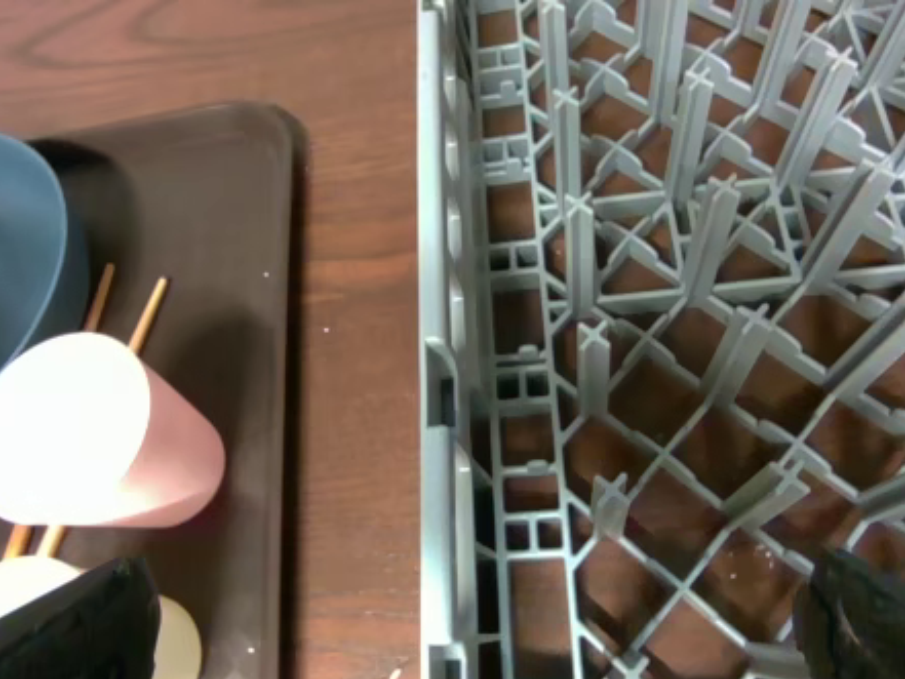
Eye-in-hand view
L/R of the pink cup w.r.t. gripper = left
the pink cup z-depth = 25.1 centimetres
